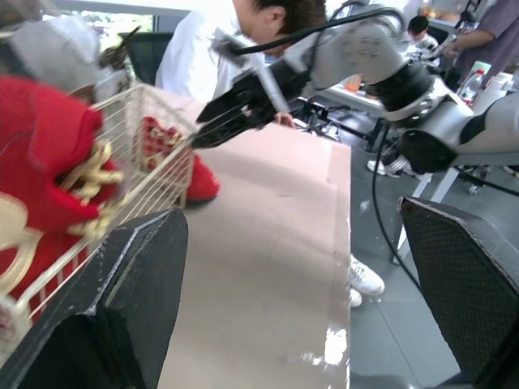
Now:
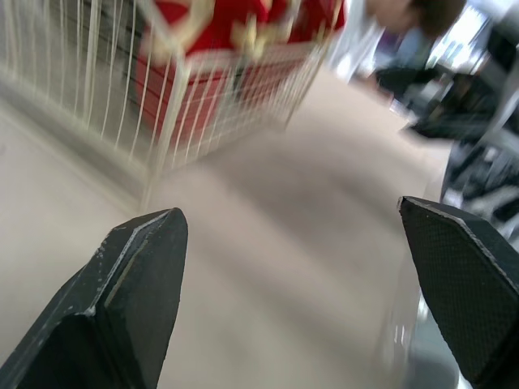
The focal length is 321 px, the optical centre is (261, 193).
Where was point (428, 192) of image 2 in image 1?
[339, 232]
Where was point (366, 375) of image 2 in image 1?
out of view
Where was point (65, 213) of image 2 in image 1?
out of view
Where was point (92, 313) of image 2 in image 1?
on the gripper
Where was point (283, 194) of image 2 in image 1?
[197, 322]
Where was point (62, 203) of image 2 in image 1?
out of view
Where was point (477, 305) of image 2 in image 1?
on the gripper
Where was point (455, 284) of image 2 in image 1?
on the gripper
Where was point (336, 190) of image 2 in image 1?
[250, 284]
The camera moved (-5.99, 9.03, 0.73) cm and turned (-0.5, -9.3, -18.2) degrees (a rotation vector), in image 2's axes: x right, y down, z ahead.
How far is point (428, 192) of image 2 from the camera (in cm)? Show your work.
In image 1: (339, 232)
Lens distortion: small
Without the rotation = (339, 232) rotated by (0.5, 9.3, 18.2) degrees = (379, 263)
Parallax in y = 263 - 192 = 71 px
Pixels from centre = 263 - 193 = 70 px
Depth = (focal length * move down - pixels from centre * move ahead) / parallax = (321 * 9.03 - 70 * 0.73) / 71 = (2898.63 - 51.1) / 71 = 2847.53 / 71 = 40.1 cm
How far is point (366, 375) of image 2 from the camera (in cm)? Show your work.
In image 1: out of view, so can't triangulate
Depth by eye: about 16.9 cm
